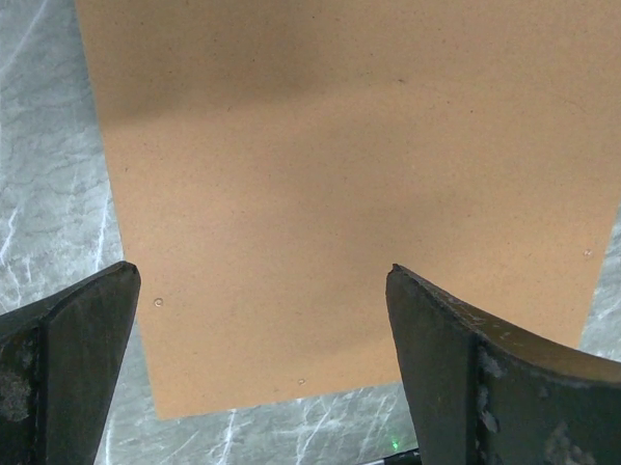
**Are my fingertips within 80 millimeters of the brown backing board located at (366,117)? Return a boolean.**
False

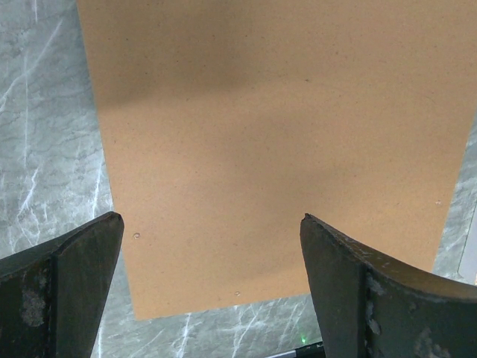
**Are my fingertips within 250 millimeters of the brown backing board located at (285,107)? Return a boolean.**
True

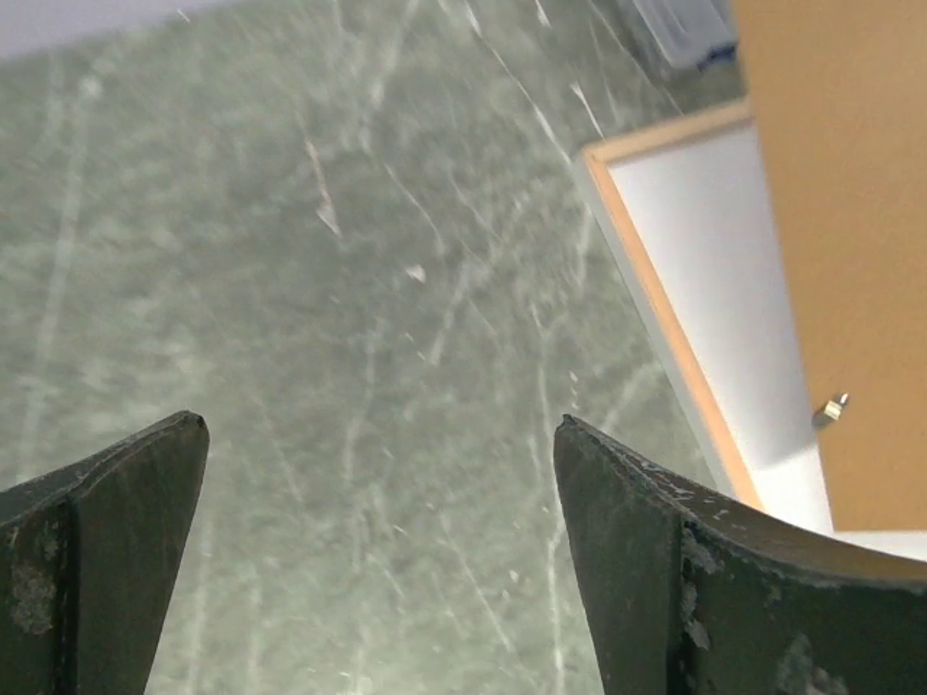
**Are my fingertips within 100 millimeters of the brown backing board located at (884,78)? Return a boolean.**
False

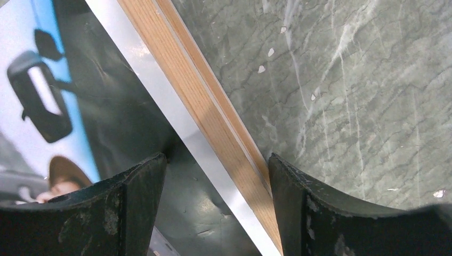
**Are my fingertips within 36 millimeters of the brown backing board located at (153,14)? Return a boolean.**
False

